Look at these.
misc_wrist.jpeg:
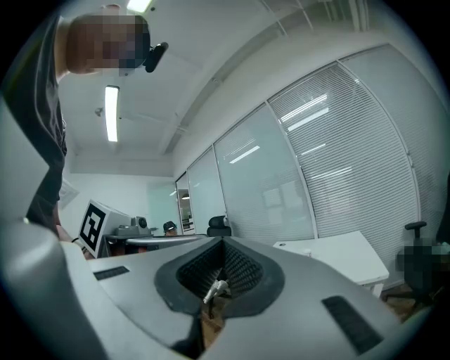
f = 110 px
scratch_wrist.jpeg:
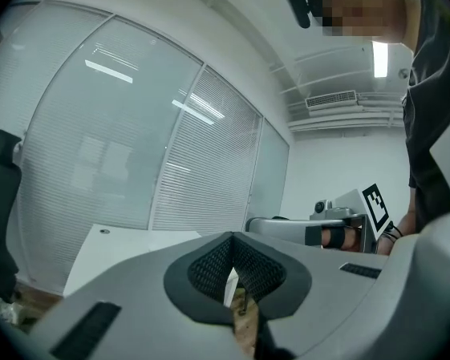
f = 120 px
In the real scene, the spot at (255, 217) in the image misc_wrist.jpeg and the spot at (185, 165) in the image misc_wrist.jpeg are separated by 6.7 feet, point to point.
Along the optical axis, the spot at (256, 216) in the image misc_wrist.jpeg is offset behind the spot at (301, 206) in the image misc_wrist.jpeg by 1.1 feet.
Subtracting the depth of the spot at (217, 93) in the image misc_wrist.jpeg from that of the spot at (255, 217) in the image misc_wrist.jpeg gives -1.8 feet.
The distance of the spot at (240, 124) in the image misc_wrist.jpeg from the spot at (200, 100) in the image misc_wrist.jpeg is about 4.4 feet.
